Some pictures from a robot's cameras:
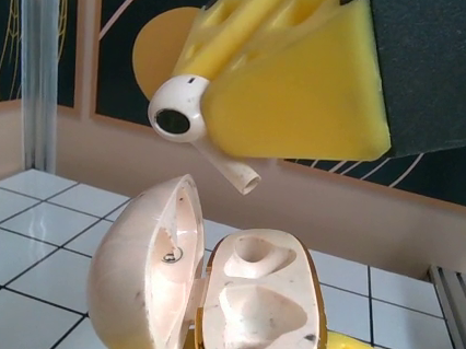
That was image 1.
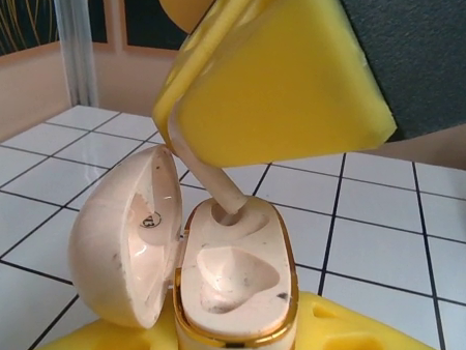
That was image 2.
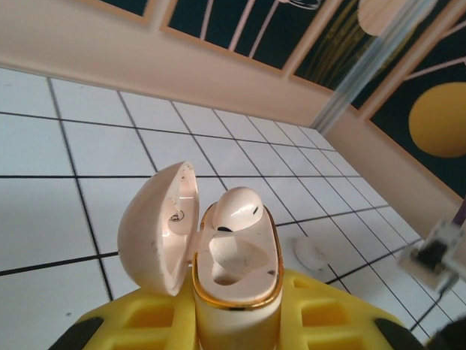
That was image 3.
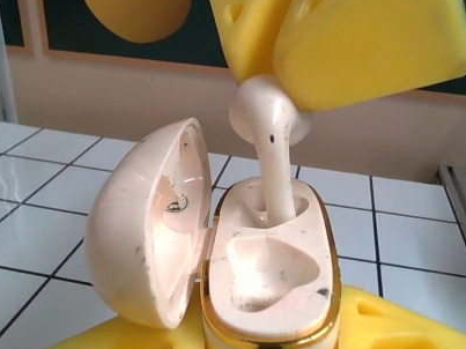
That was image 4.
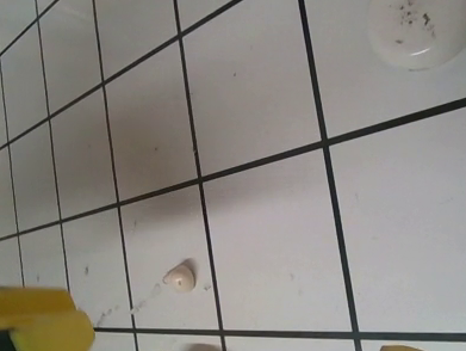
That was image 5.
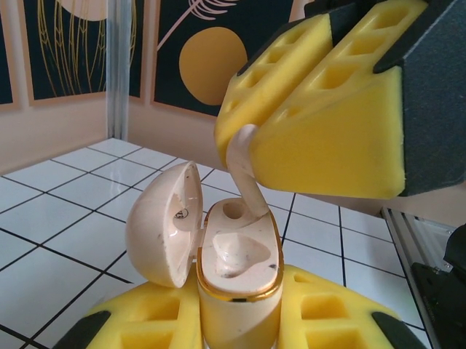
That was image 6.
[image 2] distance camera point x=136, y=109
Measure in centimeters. It's 81.1 cm away.
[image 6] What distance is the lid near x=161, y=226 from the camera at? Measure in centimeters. Estimated at 6.2 cm.
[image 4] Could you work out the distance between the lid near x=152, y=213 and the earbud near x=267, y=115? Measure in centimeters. Around 3.0 cm.
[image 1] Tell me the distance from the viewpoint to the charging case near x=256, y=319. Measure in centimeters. The charging case near x=256, y=319 sits about 7.7 cm away.
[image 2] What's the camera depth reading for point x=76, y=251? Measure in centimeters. 6.5 cm.
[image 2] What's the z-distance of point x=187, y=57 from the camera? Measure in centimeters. It's roughly 10.2 cm from the lens.
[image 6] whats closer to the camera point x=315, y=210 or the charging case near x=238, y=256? That would be the charging case near x=238, y=256.
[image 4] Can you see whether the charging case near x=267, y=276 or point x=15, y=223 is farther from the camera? The more distant is point x=15, y=223.
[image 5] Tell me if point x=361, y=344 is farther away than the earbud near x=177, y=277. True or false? false
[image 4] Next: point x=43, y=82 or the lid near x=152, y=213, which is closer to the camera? Going with the lid near x=152, y=213.
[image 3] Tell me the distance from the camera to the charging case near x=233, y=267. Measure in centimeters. Maybe 7.6 cm.
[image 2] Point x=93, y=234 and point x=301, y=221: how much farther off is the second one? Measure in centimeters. Point x=301, y=221 is 40.9 cm farther back.
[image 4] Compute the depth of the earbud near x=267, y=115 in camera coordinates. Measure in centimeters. Somewhere near 8.5 cm.
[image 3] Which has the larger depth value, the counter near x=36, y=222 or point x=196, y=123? point x=196, y=123
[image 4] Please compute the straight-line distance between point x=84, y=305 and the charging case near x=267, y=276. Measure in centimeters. They're about 36.3 cm apart.
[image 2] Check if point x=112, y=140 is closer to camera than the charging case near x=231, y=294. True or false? false
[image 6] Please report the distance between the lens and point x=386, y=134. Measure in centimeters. About 6.6 cm.
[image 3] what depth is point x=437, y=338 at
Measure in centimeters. Somewhere near 21.2 cm.
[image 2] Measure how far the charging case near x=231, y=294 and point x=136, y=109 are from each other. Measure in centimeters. I get 77.4 cm.
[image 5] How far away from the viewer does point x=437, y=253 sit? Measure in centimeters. Roughly 20.3 cm from the viewpoint.
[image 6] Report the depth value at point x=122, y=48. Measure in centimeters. Estimated at 72.5 cm.
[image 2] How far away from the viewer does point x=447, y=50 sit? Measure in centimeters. Maybe 7.5 cm.
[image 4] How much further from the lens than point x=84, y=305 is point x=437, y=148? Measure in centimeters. 25.1 cm farther.
